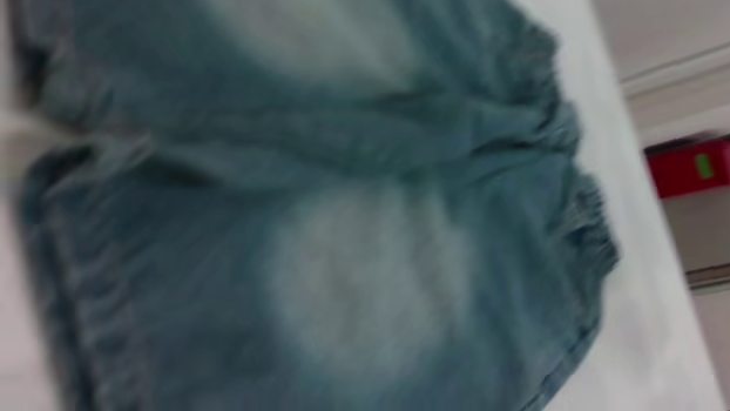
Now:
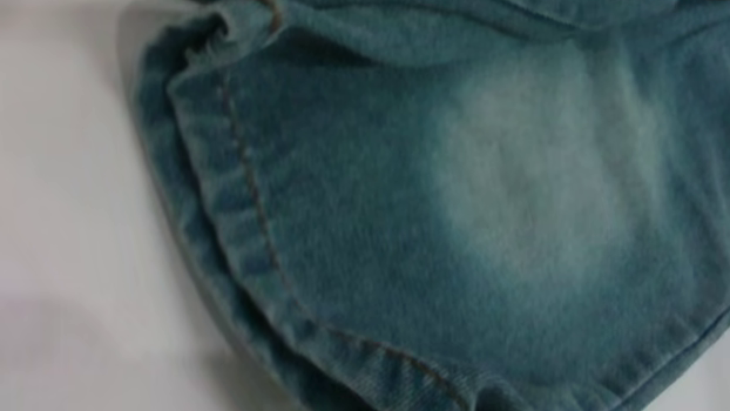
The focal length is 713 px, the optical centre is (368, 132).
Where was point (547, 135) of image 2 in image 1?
[369, 251]
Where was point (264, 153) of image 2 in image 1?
[124, 253]
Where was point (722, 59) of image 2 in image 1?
[519, 196]
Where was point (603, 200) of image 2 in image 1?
[417, 307]
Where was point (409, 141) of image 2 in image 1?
[248, 250]
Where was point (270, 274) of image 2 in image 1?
[122, 353]
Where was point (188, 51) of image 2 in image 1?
[67, 168]
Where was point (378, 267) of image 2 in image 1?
[217, 353]
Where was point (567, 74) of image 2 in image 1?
[387, 202]
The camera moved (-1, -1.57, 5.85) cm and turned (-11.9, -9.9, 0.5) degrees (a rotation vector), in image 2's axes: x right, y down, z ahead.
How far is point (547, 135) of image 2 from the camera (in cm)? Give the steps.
In image 1: (369, 251)
Lens distortion: small
With the camera's turn undone = (369, 251) rotated by (11.9, 9.9, -0.5) degrees = (493, 102)
Disparity in x = 493 − 547 = -54 px
Pixels from centre = 493 − 368 = 125 px
Depth = (focal length × move right − pixels from centre × move ahead) ÷ disparity = (713 × (-1) − 125 × 5.85) ÷ (-54) = (-713 − 731.25) ÷ (-54) = -1444.25 ÷ (-54) = 26.7 cm
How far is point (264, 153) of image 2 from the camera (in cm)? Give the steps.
In image 1: (124, 253)
Lens distortion: small
With the camera's turn undone = (124, 253) rotated by (11.9, 9.9, -0.5) degrees = (258, 103)
Disparity in y = 103 − 153 = -50 px
Pixels from centre = 103 − 132 = -29 px
Depth = (focal length × move down − pixels from centre × move ahead) ÷ disparity = (713 × (-1.57) − (-29) × 5.85) ÷ (-50) = (-1119.41 − (-169.65)) ÷ (-50) = -949.76 ÷ (-50) = 19.0 cm
